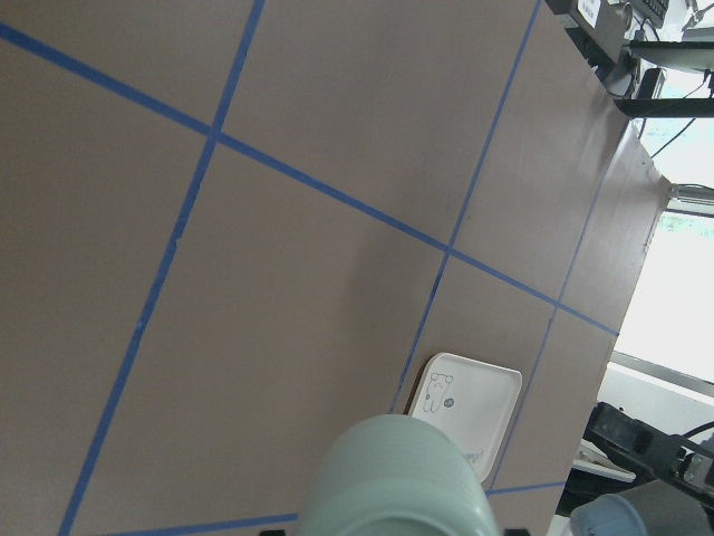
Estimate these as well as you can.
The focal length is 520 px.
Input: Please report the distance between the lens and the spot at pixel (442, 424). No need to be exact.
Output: Approximately 84 cm.
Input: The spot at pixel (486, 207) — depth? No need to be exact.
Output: 78 cm from the camera.
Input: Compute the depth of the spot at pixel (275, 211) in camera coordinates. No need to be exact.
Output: Estimated at 53 cm.
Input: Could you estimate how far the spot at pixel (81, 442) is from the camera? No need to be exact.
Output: About 46 cm from the camera.
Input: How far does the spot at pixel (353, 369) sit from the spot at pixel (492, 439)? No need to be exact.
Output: 44 cm or so.
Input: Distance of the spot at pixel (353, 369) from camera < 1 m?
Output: yes
